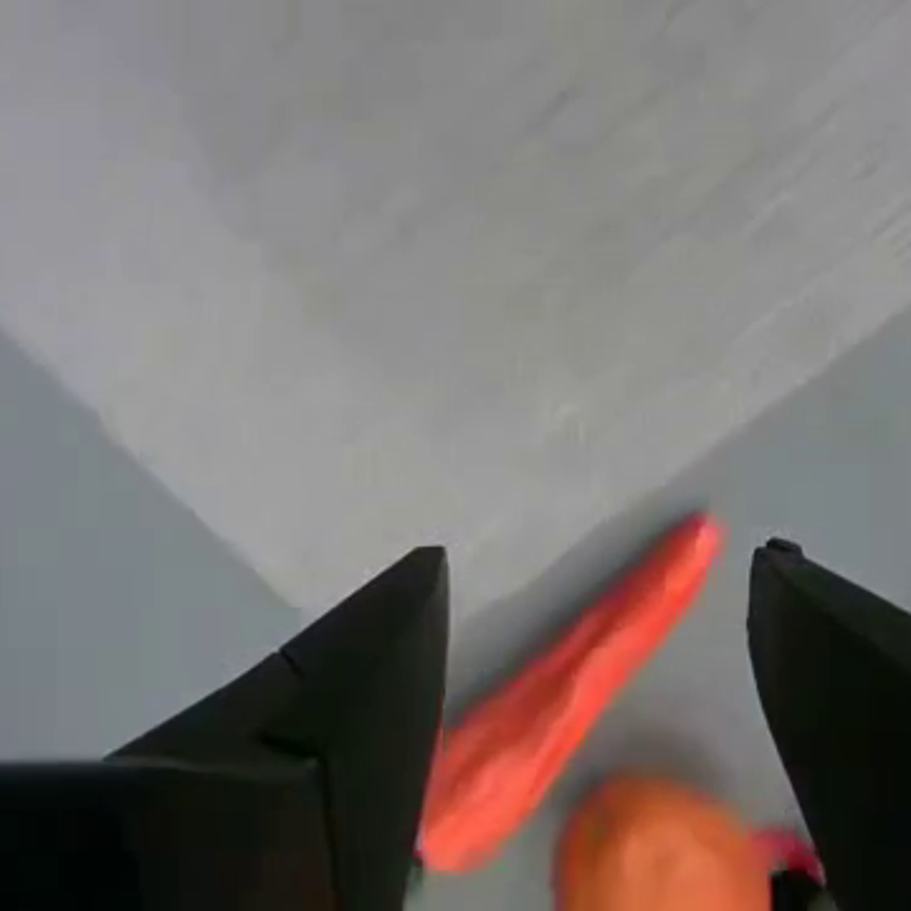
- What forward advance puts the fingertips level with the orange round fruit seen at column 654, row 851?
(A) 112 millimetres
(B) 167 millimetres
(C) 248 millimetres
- A
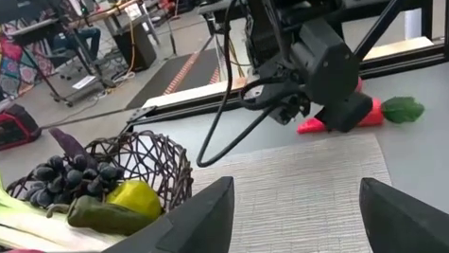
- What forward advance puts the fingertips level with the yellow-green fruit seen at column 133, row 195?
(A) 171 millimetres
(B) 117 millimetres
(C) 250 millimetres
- C
